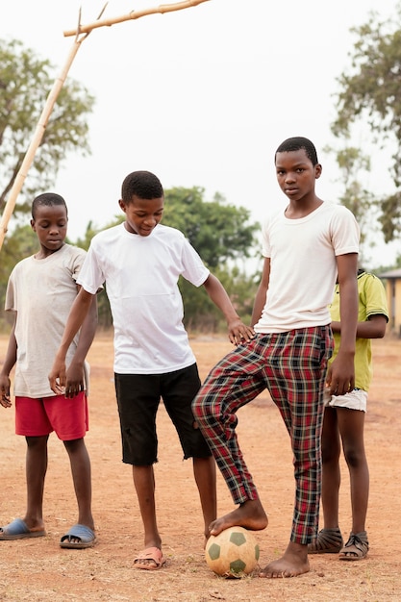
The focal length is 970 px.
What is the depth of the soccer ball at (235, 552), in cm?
443.8
